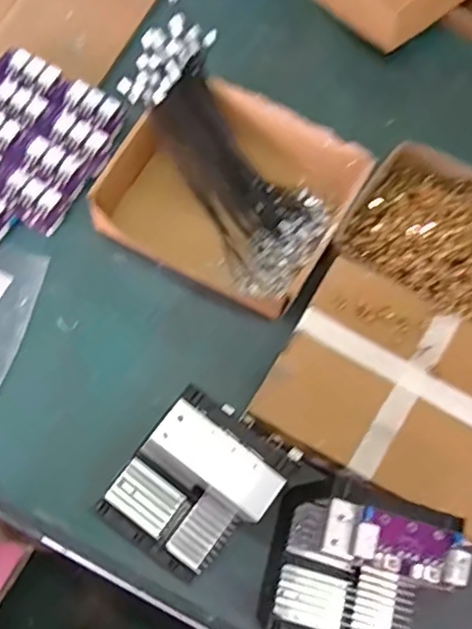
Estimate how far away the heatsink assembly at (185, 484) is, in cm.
46.6
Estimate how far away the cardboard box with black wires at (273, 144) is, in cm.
57.2
